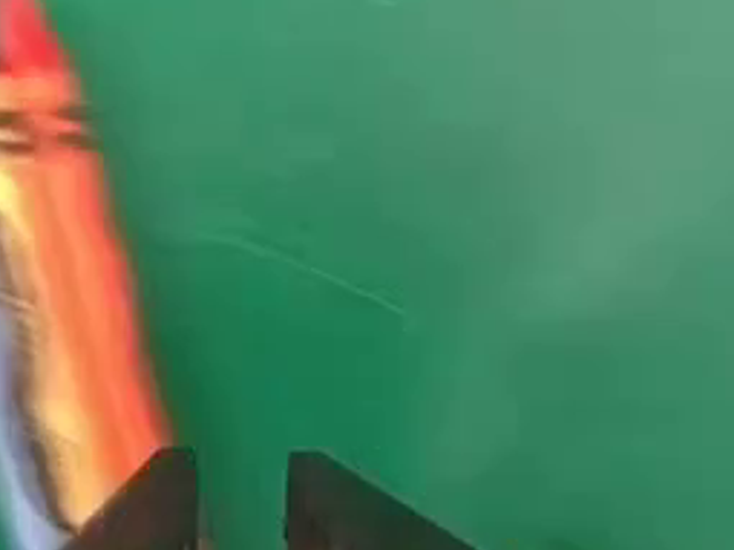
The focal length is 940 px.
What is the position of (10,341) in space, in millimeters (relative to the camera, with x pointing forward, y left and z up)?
(122, 49, -9)

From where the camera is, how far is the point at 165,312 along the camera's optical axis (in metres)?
0.134

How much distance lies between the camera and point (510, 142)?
139 mm

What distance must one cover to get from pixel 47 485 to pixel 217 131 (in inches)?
2.20

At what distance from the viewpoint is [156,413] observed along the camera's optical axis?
132 mm

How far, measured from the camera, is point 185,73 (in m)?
0.132

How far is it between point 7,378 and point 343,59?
0.065 m

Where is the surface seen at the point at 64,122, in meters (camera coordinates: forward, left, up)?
(0.124, 0.041, 0.021)

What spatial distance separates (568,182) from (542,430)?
0.116 ft

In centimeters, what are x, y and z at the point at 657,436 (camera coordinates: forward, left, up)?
(14.4, -4.0, -2.3)

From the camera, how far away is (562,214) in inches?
5.53

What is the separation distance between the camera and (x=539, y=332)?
141 mm

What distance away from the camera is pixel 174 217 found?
0.436 feet

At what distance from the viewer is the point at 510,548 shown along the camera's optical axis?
142 millimetres

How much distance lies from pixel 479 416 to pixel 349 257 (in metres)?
0.030

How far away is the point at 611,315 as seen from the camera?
0.466 ft

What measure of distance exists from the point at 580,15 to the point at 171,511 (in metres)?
0.092

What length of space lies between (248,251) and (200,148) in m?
0.016
